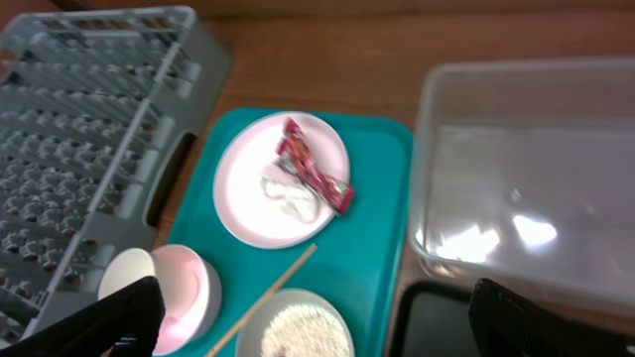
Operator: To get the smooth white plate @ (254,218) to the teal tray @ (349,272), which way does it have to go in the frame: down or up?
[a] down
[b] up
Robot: a
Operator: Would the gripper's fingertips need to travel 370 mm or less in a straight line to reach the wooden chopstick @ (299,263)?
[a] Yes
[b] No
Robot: a
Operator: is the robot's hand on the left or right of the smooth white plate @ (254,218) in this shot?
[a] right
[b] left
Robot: a
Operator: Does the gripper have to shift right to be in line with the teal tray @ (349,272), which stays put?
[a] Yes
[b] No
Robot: a
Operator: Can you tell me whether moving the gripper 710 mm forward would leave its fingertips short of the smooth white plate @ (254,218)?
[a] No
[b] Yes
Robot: a
